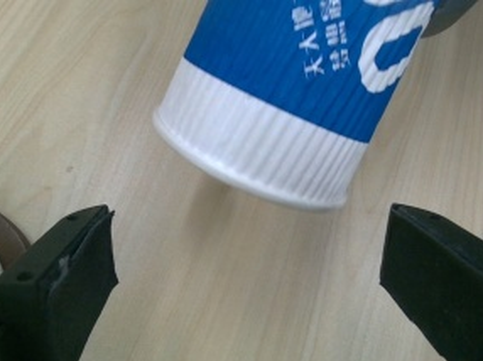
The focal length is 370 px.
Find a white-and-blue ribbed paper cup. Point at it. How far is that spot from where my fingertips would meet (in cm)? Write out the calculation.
Where the fingertips would meet: at (244, 226), depth ≈ 11.4 cm
White-and-blue ribbed paper cup: at (293, 63), depth ≈ 9.3 cm
Forward = object depth − fingertip depth = 9.3 − 11.4 = -2.1 cm
Right of the fingertips ≈ 1.1 cm
Down from the fingertips ≈ -4.3 cm
Straight-line distance = √(forward² + right² + down²) = √((-2.1)² + 1.1² + (-4.3)²) = 4.9 cm
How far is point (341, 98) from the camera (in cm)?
9.6
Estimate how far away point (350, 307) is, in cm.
19.1
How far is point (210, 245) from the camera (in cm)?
19.4
